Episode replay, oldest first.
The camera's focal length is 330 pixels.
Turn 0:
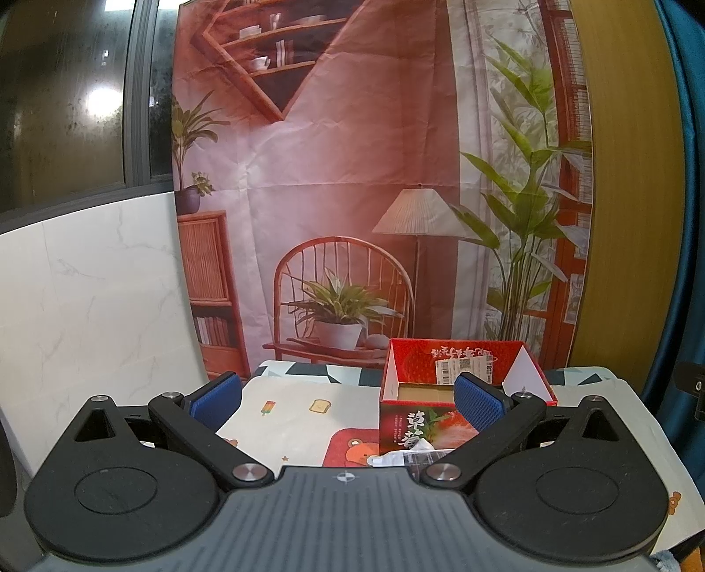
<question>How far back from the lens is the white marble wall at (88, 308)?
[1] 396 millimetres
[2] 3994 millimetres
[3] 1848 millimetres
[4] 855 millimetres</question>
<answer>4</answer>
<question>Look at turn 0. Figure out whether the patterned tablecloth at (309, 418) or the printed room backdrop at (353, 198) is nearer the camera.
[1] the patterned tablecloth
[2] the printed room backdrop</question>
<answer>1</answer>
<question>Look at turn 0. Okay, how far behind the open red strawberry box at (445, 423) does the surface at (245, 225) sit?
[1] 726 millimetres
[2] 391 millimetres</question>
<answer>2</answer>
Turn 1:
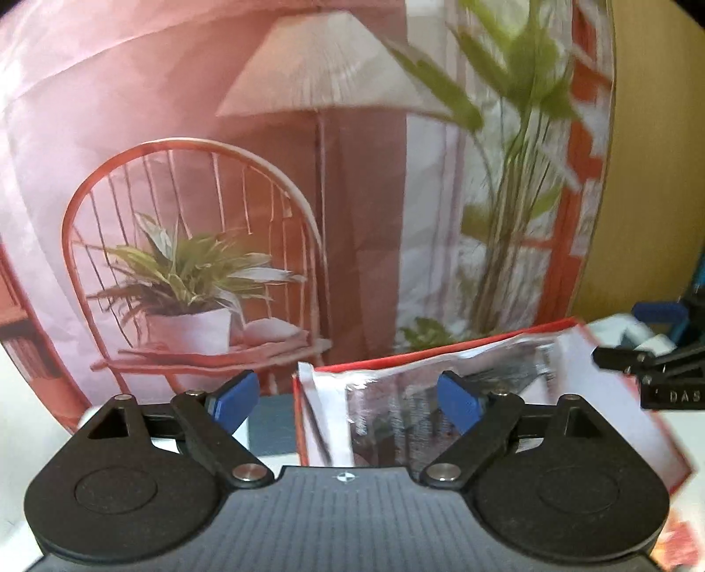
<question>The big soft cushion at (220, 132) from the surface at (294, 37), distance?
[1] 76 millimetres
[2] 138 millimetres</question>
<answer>2</answer>
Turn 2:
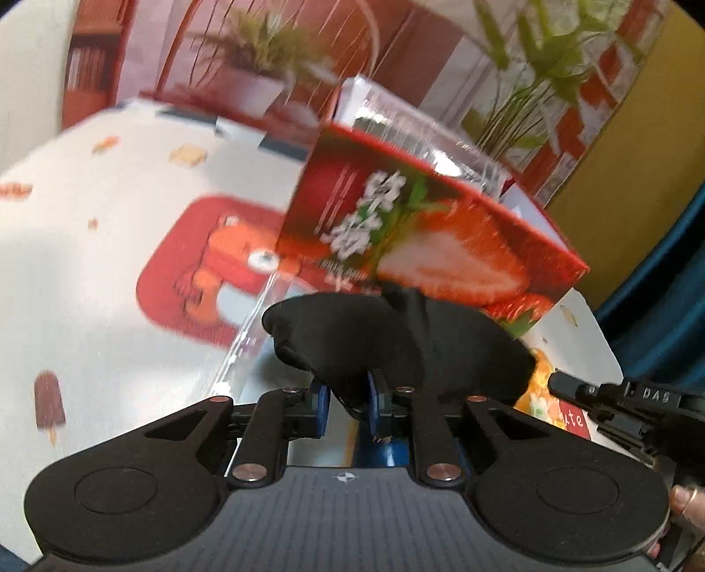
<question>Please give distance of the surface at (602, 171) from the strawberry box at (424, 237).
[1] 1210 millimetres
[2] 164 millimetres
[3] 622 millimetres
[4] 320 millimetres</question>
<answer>3</answer>
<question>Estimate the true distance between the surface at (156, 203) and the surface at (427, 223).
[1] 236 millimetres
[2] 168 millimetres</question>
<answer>1</answer>
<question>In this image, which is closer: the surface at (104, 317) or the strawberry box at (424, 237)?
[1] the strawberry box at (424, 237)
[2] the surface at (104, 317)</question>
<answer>2</answer>
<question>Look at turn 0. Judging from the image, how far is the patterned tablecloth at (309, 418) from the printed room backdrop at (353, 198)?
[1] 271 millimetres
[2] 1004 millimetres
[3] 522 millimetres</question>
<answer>3</answer>
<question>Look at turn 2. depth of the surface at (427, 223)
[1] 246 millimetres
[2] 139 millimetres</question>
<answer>1</answer>
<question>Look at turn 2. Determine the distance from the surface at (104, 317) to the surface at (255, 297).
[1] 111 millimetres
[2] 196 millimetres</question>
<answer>1</answer>
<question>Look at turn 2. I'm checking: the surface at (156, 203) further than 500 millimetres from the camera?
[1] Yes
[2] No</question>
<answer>2</answer>
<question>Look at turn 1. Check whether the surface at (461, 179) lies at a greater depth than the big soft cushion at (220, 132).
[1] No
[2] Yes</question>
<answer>2</answer>
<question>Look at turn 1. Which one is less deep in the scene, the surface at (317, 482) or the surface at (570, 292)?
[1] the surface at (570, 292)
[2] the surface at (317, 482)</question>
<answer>2</answer>
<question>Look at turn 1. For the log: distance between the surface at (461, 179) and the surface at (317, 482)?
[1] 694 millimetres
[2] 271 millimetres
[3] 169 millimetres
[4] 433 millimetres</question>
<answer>4</answer>
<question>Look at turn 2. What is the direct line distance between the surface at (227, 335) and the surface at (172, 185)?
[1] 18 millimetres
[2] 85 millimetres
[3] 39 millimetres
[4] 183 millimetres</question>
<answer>4</answer>
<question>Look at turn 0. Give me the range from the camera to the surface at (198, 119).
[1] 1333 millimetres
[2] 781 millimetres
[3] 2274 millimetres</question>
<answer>2</answer>
